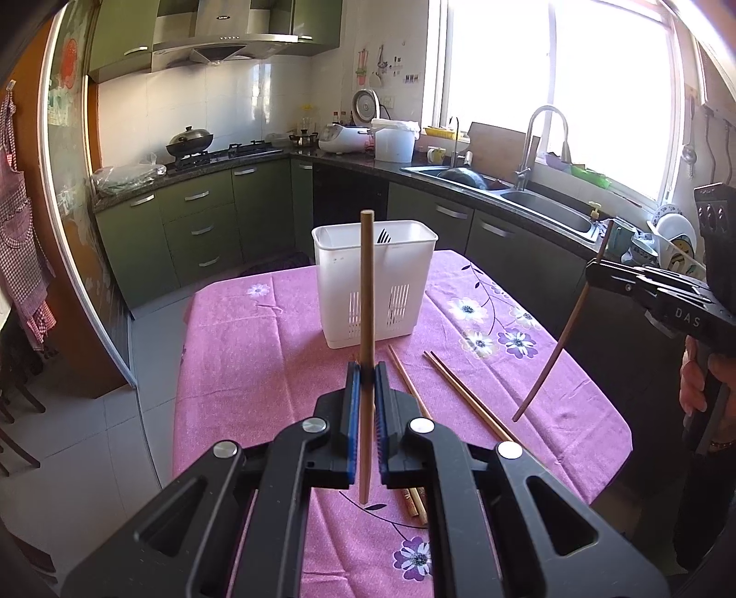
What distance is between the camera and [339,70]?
62.34 inches

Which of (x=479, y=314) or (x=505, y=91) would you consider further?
(x=505, y=91)

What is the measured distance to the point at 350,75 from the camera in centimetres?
157.4

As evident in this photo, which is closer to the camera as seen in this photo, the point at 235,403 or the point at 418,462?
the point at 418,462

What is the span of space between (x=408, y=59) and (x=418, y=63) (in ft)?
0.263

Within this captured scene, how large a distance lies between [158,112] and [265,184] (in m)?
1.041

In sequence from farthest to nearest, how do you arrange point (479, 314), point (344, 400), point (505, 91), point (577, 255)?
point (505, 91) > point (577, 255) > point (479, 314) > point (344, 400)

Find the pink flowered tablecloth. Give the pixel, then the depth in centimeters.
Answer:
(258, 350), 37.9 centimeters

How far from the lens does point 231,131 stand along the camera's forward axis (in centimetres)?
167.7

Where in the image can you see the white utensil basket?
(380, 285)

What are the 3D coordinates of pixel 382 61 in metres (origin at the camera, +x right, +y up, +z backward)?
(0.111, 1.595, -1.374)

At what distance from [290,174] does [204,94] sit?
0.979m

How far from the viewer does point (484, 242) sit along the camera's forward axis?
861mm

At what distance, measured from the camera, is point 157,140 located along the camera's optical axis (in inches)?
52.06

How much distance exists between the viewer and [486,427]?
0.961 feet

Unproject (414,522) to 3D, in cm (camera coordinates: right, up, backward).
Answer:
(4.6, -21.0, -20.6)

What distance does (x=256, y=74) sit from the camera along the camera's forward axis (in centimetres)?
152.9

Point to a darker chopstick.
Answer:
[559,350]

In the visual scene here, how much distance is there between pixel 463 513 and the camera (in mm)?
47

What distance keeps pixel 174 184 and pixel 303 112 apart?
4.285 feet
